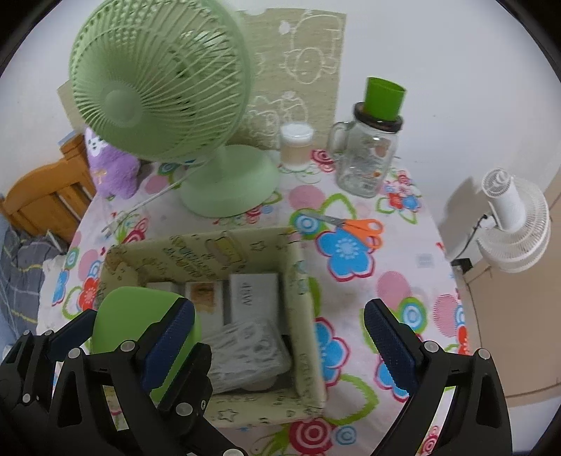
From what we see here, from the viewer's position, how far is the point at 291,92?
315 mm

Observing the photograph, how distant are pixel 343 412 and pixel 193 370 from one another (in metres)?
0.187

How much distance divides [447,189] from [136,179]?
2.712ft

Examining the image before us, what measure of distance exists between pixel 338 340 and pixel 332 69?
0.405m

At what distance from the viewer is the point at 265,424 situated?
0.101 meters

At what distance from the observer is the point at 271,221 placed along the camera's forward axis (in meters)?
0.309

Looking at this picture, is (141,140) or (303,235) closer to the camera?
(141,140)

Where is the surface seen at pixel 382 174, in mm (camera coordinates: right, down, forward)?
(152, -96, 281)

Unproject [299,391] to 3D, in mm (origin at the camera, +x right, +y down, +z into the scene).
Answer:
(16, 116, 136)

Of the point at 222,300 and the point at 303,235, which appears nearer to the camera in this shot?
the point at 222,300

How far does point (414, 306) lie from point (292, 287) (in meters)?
0.185

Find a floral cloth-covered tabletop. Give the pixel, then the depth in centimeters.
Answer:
(385, 266), 26.5 centimeters

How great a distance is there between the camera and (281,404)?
123 mm

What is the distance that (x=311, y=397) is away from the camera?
112 mm

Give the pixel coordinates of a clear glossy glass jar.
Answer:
(366, 161)

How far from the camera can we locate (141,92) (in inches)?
4.42

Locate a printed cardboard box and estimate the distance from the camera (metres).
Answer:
(301, 315), 0.148 metres

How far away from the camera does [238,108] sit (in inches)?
6.29

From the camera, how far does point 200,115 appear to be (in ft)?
0.488

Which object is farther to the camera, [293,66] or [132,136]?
[293,66]
